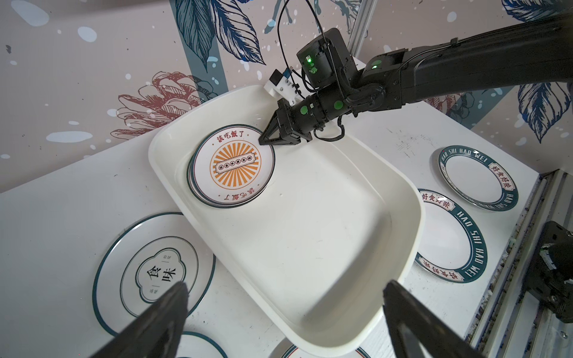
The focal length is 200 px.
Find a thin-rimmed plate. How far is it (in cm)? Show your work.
Location: (452, 250)
Edge pixels: (450, 281), (453, 201)
Size in pixels = √((453 − 450)² + (281 − 201)²) = 80 px
Physical size ≈ 16.7 cm
Distance from the camera = focal length × physical size / size in pixels = 200 × 16.7 / 80 = 41.8 cm
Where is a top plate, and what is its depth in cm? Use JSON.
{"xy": [472, 173], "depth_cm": 51.5}
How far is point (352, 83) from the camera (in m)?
0.321
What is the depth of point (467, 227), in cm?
42.1
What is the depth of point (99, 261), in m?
0.340
